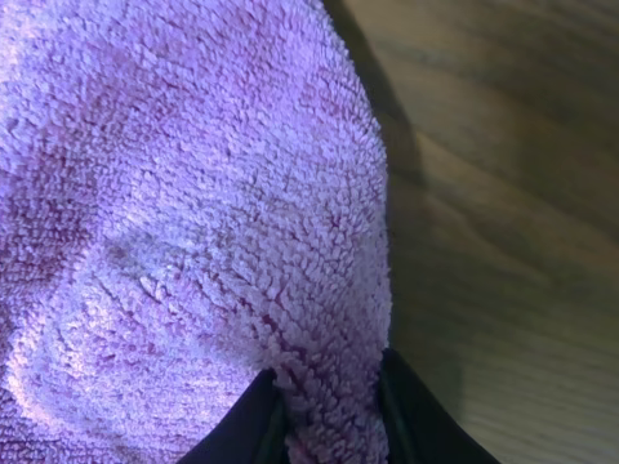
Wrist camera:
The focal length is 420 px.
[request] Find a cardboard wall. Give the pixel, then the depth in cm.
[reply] I'd need a view that shows the cardboard wall, and this one doesn't.
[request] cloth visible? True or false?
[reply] True
